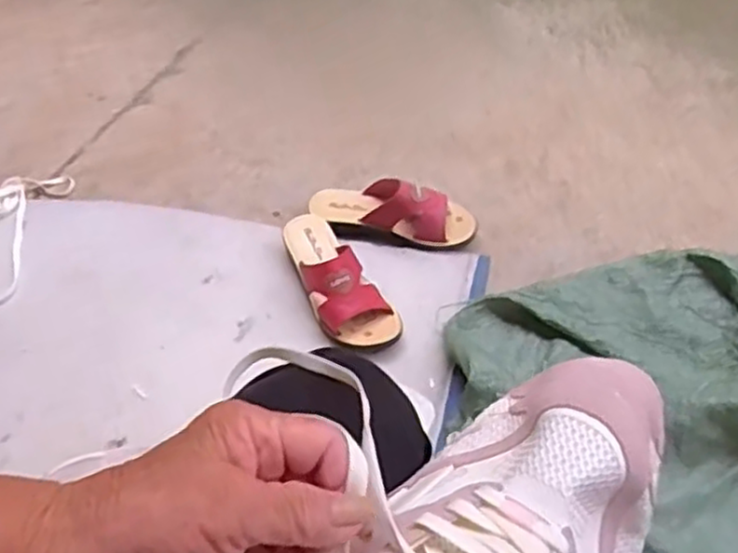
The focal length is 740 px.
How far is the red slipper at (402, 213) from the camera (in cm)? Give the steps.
Edge pixels: (313, 195), (474, 235)
Real span across the line of sight ≈ 22.7 cm
Apparent span = √((474 - 313)² + (235 - 195)²) = 166 px
Depth = focal length · real span / apparent span = 740 · 22.7 / 166 = 101.2 cm
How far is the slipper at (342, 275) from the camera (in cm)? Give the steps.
Edge pixels: (292, 218), (383, 346)
Real span across the line of sight ≈ 20.0 cm
Apparent span = √((383 - 292)² + (346 - 218)²) = 157 px
Depth = focal length · real span / apparent span = 740 · 20.0 / 157 = 94.3 cm
